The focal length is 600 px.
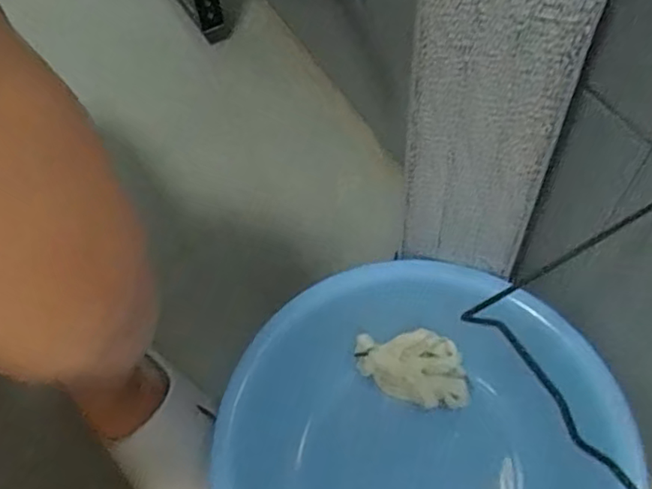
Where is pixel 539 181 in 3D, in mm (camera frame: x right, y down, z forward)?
(163, -48, 460)

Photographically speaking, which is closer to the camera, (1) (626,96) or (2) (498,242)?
(1) (626,96)

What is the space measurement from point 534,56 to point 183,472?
459mm

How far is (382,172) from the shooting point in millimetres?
781

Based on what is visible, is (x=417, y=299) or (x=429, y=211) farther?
(x=417, y=299)

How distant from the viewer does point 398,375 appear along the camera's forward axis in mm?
591

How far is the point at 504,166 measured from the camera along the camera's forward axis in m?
0.46

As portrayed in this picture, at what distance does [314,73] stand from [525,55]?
19.73 inches

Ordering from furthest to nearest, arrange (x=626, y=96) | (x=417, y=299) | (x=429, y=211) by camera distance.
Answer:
(x=417, y=299), (x=429, y=211), (x=626, y=96)

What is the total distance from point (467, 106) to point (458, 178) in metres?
0.08

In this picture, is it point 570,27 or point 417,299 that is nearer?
point 570,27

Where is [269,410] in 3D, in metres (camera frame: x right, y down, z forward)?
(-0.051, 0.150, 0.542)

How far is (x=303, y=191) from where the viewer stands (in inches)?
34.14

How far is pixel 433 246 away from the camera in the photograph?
565 mm

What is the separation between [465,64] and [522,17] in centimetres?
4.8

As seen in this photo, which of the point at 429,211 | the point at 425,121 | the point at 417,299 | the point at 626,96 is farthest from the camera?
the point at 417,299

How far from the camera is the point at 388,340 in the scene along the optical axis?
595mm

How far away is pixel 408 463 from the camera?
1.888ft

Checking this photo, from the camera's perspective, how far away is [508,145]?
1.439 feet

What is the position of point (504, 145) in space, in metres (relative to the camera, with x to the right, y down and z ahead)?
(0.130, -0.073, 0.439)

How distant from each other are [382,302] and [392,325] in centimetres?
2.7

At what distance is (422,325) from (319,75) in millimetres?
419

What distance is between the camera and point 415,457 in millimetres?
576
